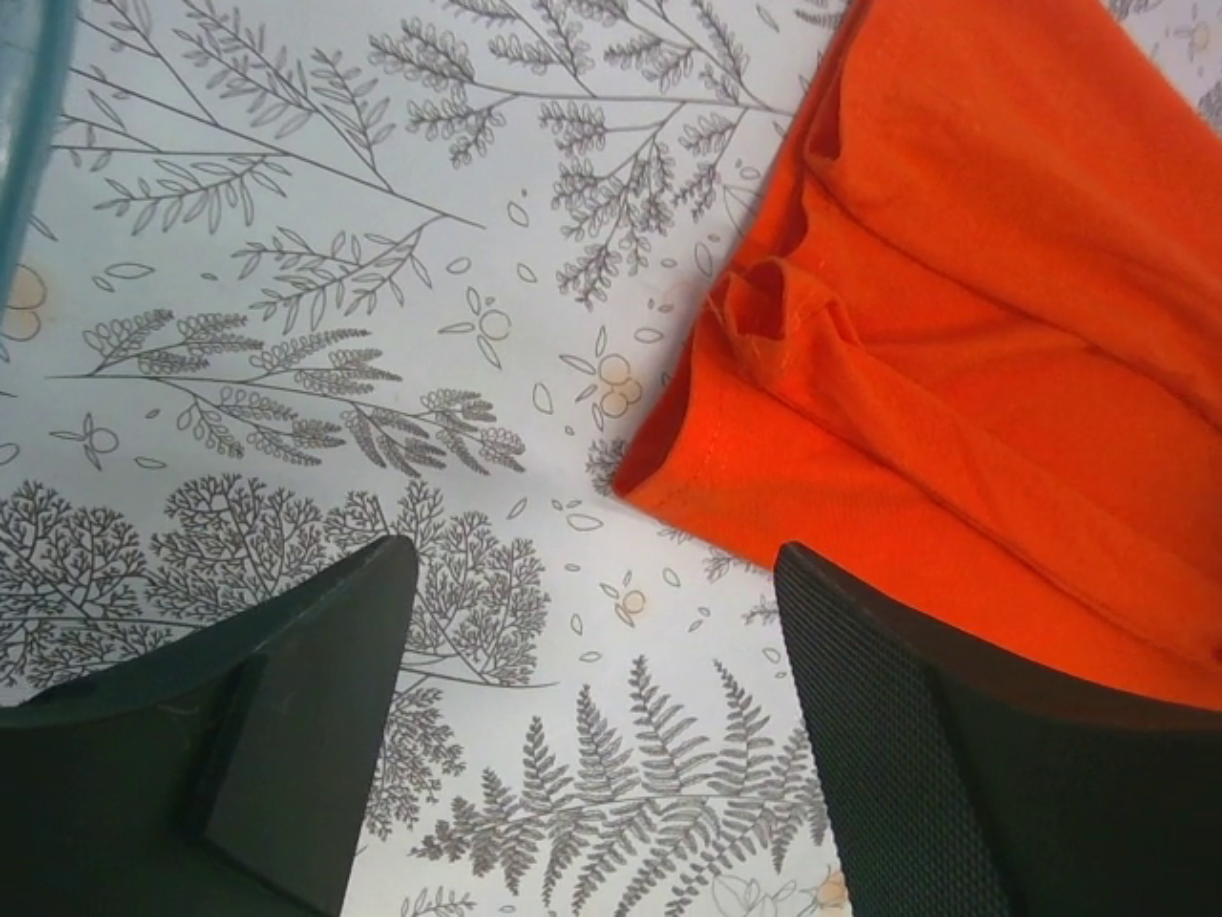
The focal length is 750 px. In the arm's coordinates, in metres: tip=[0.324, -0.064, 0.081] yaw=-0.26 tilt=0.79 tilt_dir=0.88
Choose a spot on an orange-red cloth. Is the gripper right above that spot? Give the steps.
Orange-red cloth: at (948, 383)
Where the gripper would land: (499, 491)
Offset right in the picture ≈ 0.155 m
Offset up in the picture ≈ 0.028 m
Picture right, in the arm's axes = (cos(yaw), sin(yaw)) = (cos(-0.26), sin(-0.26)) = (0.966, -0.257)
Picture up, in the arm's axes = (-sin(yaw), cos(yaw)) = (0.257, 0.966)
Move = offset right * picture right + offset up * picture up = 0.155 * (0.966, -0.257) + 0.028 * (0.257, 0.966) = (0.157, -0.013) m
Goal = tip + move = (0.324, -0.064) + (0.157, -0.013) = (0.481, -0.077) m
Length of the move = sqrt(0.157^2 + (-0.013)^2) = 0.158 m
Lined up (within 0.02 m)? 0.158 >= 0.02, so no
